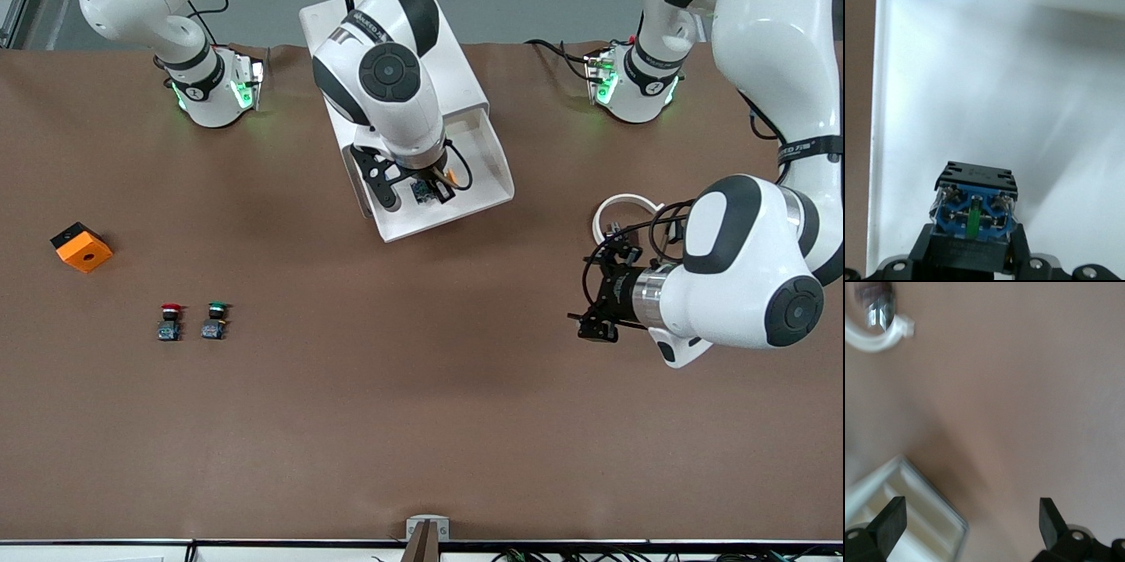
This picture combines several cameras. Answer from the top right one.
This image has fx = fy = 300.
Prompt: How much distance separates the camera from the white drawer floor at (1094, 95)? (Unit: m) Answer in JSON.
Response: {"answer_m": 0.236}

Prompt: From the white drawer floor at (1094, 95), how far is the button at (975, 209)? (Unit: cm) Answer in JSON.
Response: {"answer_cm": 15.2}

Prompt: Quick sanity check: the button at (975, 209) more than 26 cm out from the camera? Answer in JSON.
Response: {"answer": false}

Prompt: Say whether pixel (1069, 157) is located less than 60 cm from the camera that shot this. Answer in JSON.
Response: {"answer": true}

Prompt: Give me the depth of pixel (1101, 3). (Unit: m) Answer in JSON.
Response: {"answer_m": 0.198}

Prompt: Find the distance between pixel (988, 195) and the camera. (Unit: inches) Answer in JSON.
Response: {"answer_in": 5.4}

